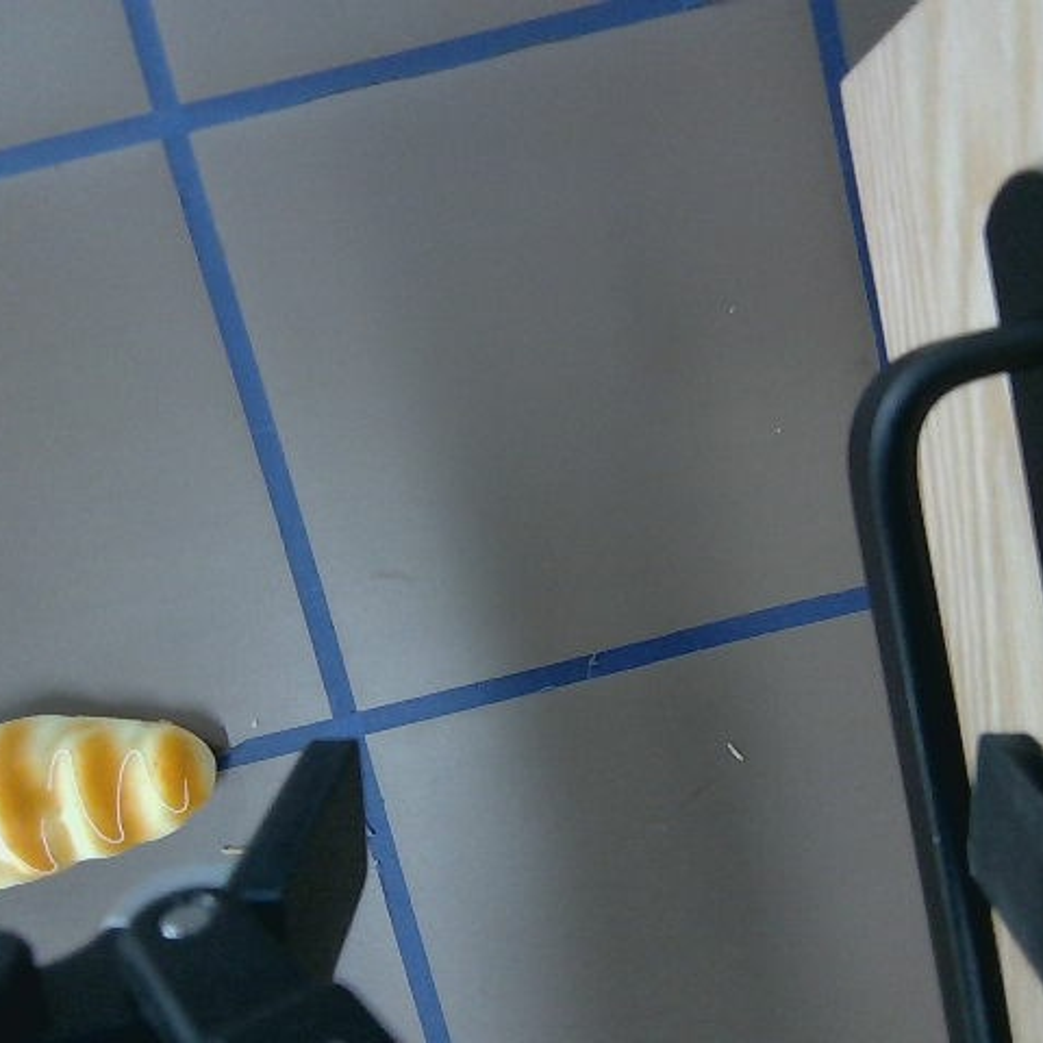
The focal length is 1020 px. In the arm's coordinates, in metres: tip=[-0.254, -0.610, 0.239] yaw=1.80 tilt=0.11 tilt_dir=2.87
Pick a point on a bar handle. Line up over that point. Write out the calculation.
Bar handle: at (902, 655)
Spot straight below the gripper: (605, 556)
Gap right in the picture: about 0.037 m
Gap up in the picture: about 0.017 m (measured in the arm's xy plane; from this camera angle, the point appears below the landing spot)
Picture right, in the arm's axes = (cos(yaw), sin(yaw)) = (cos(1.80), sin(1.80)) = (-0.227, 0.974)
Picture up, in the arm's axes = (-sin(yaw), cos(yaw)) = (-0.974, -0.227)
Move = gap right * picture right + gap up * picture up = 0.037 * (-0.227, 0.974) + 0.017 * (-0.974, -0.227) = (-0.025, 0.032) m
Goal = tip + move = (-0.254, -0.610) + (-0.025, 0.032) = (-0.279, -0.578) m
Distance to move = sqrt((-0.025)^2 + 0.032^2) = 0.041 m
Lined up before the move (within 0.02 m)? 0.041 >= 0.02, so no
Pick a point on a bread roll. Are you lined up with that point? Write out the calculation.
Bread roll: at (33, 802)
Spot straight below the gripper: (605, 556)
Gap right in the picture: about -0.205 m
Gap up in the picture: about -0.081 m
Picture right, in the arm's axes = (cos(yaw), sin(yaw)) = (cos(1.80), sin(1.80)) = (-0.227, 0.974)
Picture up, in the arm's axes = (-sin(yaw), cos(yaw)) = (-0.974, -0.227)
Move = gap right * picture right + gap up * picture up = -0.205 * (-0.227, 0.974) + (-0.081) * (-0.974, -0.227) = (0.125, -0.181) m
Goal = tip + move = (-0.254, -0.610) + (0.125, -0.181) = (-0.129, -0.791) m
Distance to move = sqrt(0.125^2 + (-0.181)^2) = 0.220 m
Lined up (within 0.02 m)? 0.220 >= 0.02, so no
